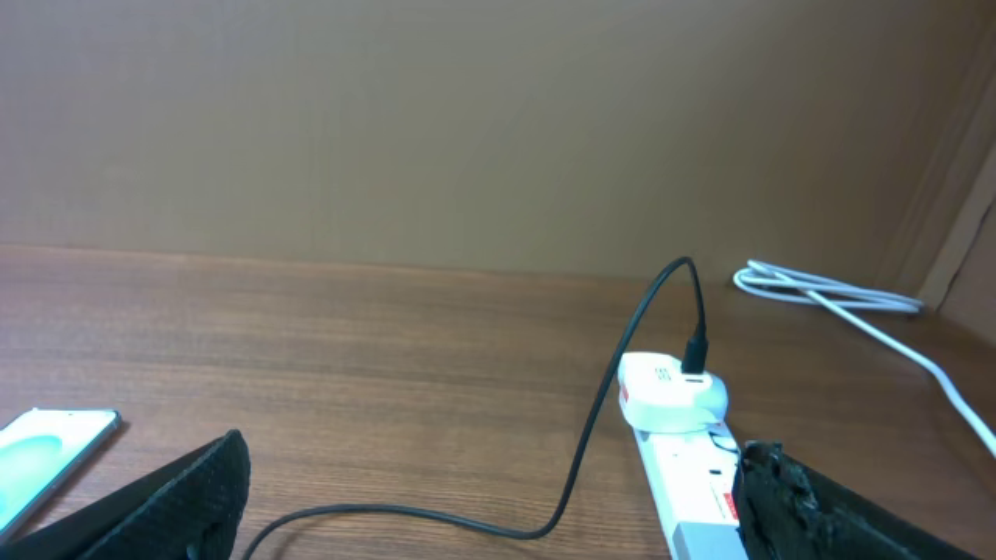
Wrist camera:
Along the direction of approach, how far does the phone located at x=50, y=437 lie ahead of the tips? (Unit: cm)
18.5 cm or so.
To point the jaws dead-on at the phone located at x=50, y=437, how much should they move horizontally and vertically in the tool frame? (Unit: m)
It's 0.296 m to the left and 0.164 m down.
